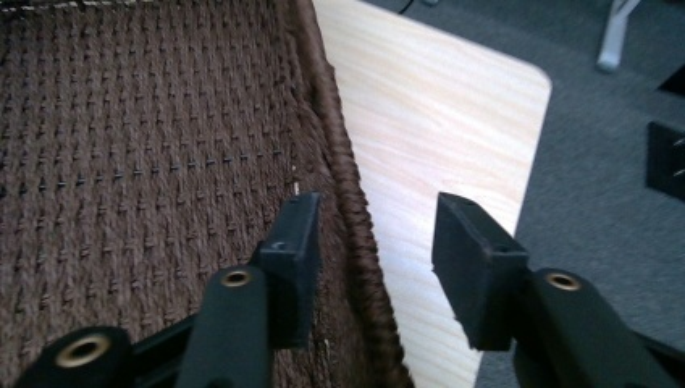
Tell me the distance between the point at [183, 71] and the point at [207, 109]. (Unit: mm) ~48 millimeters
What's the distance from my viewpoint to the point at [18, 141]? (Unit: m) The camera is 0.245 meters from the point at [18, 141].
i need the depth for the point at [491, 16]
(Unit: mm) 1437 millimeters from the camera.
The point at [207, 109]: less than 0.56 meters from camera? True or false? true
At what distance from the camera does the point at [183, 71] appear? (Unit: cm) 28.7 centimeters, roughly.
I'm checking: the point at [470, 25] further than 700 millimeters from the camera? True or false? true
